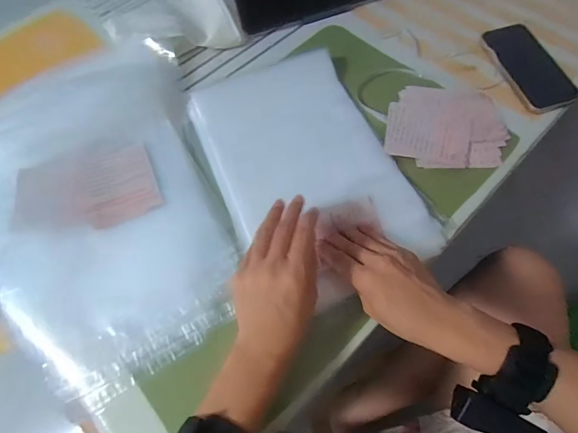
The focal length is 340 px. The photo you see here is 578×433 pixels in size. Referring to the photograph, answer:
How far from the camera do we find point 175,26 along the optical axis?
1.763 ft

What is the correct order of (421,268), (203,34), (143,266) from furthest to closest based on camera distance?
(203,34) > (143,266) > (421,268)

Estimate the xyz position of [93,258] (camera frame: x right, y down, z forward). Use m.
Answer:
(-0.220, 0.048, 0.404)

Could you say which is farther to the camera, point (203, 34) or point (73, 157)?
point (203, 34)

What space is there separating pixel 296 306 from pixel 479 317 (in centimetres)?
16.2

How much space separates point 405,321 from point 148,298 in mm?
271

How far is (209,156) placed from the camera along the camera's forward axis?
450 millimetres

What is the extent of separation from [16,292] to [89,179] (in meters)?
0.14

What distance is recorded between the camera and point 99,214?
42.7 cm

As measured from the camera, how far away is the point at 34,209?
42.9cm

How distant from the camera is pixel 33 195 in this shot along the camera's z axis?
0.43 m

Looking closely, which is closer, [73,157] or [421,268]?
[421,268]

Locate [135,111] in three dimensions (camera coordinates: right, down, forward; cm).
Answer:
(-19.8, -13.7, 45.9)

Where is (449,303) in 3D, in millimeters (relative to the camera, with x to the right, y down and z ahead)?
(144, 78, 286)

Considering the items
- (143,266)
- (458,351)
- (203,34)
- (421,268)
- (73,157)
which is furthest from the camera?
(203,34)

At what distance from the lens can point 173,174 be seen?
0.44 m

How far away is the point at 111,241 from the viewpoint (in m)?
0.41

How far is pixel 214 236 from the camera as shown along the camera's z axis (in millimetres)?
402

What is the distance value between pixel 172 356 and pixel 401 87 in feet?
1.45

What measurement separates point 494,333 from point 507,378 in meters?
0.04

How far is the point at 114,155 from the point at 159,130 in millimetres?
63

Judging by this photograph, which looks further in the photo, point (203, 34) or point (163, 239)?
point (203, 34)

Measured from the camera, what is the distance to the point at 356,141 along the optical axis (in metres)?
0.44
